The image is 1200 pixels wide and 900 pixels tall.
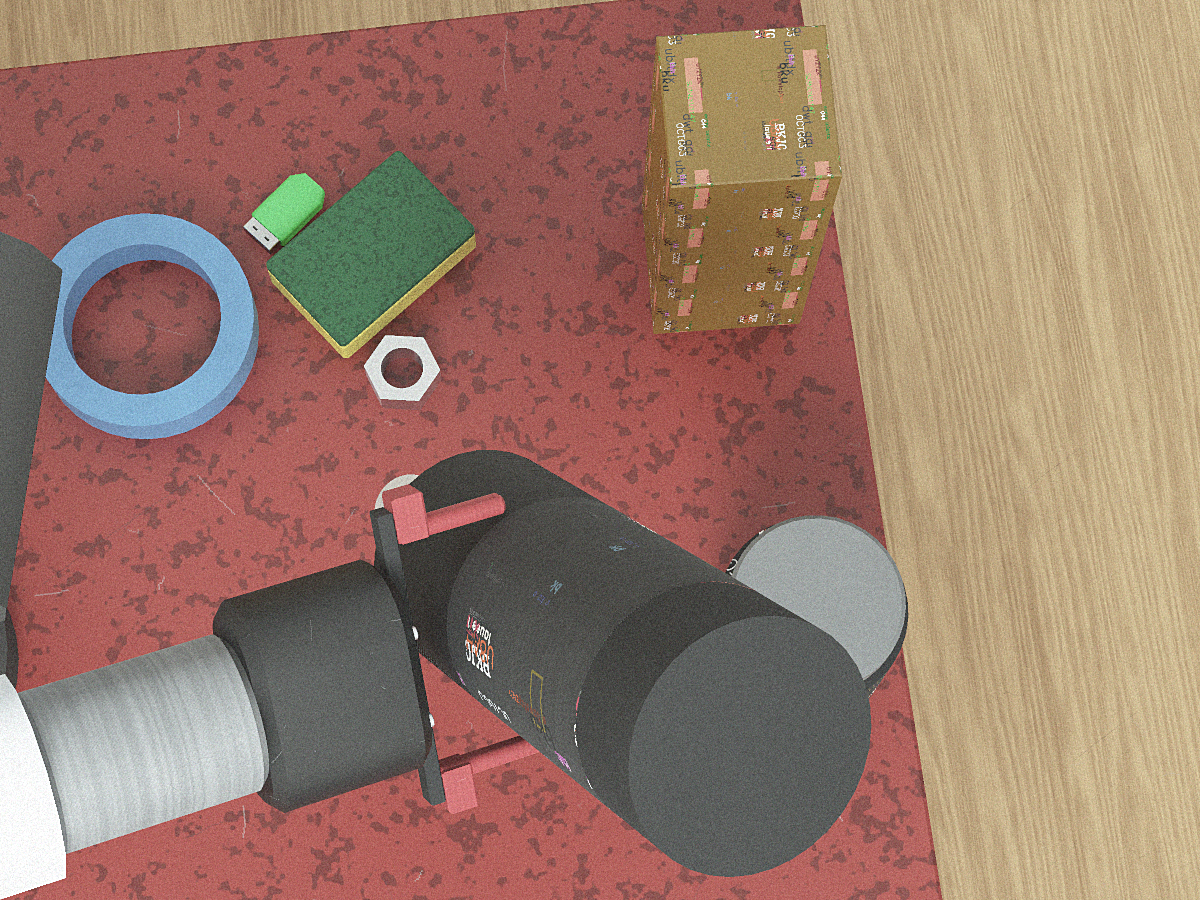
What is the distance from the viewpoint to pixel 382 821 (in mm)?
1258

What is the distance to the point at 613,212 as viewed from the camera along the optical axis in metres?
1.337

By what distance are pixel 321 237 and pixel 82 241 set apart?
11.6cm

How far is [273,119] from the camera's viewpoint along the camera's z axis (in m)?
1.346

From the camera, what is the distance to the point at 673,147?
3.690ft

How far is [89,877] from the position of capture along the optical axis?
4.099 feet

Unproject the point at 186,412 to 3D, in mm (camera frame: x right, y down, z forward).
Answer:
(-197, -18, 1282)

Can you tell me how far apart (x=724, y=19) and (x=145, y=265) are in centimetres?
31.7

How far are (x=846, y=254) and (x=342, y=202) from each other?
3.415 feet

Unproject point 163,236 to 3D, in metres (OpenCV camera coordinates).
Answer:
(-0.212, -0.104, 1.304)

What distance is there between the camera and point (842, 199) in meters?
2.305

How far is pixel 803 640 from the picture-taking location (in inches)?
33.85

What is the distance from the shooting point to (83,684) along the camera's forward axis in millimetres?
922

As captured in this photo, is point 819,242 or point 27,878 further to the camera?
point 819,242

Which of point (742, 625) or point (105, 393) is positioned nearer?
point (742, 625)

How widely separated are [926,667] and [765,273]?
3.325ft

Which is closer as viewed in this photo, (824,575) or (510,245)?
(824,575)
